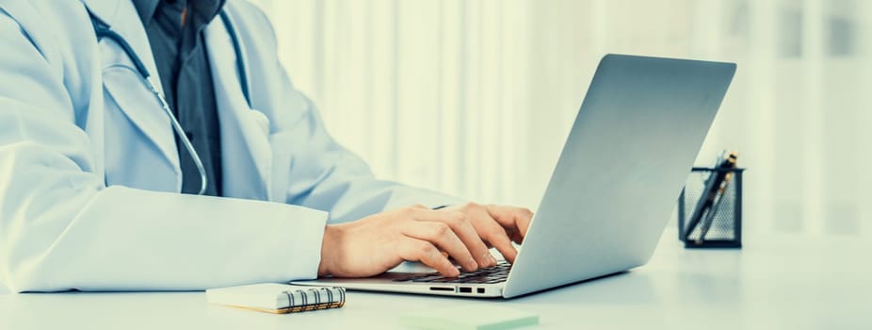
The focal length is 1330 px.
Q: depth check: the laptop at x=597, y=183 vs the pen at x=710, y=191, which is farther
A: The pen.
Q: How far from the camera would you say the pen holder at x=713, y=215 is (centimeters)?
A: Approx. 158.7 centimeters.
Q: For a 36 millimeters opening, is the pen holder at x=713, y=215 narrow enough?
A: No.
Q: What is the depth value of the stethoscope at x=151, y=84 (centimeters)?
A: Approx. 147.2 centimeters.
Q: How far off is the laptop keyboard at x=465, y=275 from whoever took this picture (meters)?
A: Approx. 1.226 meters.
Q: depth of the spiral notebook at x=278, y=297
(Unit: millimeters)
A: Approx. 1059 millimeters.
